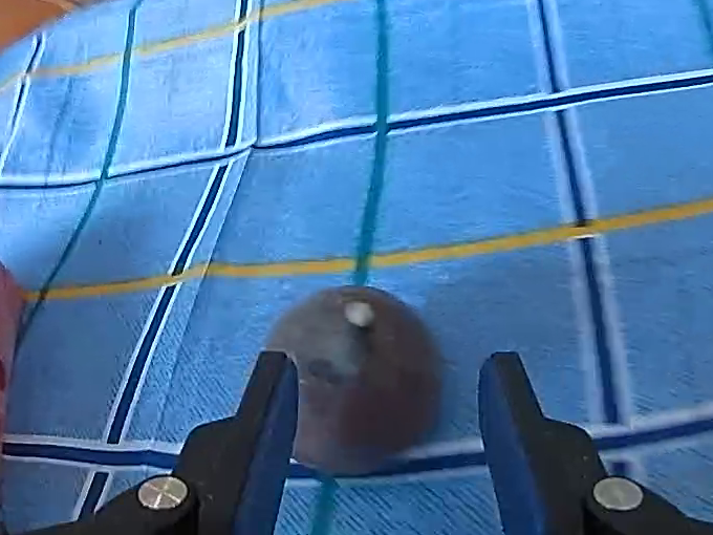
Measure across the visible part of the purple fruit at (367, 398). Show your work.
Physical size ≈ 4.6 cm
Edges: (338, 287), (384, 464)
Apparent size = sqrt((384 - 338)^2 + (464 - 287)^2) = 183 px
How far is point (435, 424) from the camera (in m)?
0.17
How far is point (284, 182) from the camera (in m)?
0.27
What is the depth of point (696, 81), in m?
0.25
